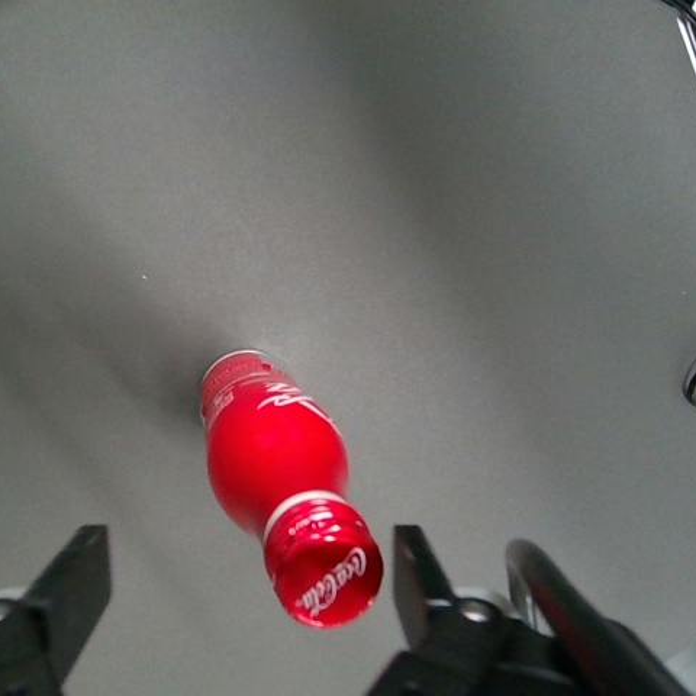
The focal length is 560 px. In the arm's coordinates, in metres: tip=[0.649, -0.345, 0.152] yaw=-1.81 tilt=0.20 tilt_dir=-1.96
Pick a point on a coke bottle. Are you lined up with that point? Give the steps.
Coke bottle: pixel (280, 486)
Going straight down, the gripper lands at: (243, 537)
Error right in the picture ≈ 0.011 m
Error up in the picture ≈ 0.015 m
Picture right, in the arm's axes = (cos(yaw), sin(yaw)) = (cos(-1.81), sin(-1.81)) = (-0.237, -0.972)
Picture up, in the arm's axes = (-sin(yaw), cos(yaw)) = (0.972, -0.237)
Move = error right · picture right + error up · picture up = 0.011 · (-0.237, -0.972) + 0.015 · (0.972, -0.237) = (0.012, -0.014) m
New position = tip + move = (0.649, -0.345) + (0.012, -0.014) = (0.661, -0.359) m
Length of the move = √(0.012² + (-0.014)²) = 0.018 m
Lined up (within 0.02 m)? 0.018 < 0.02, so yes
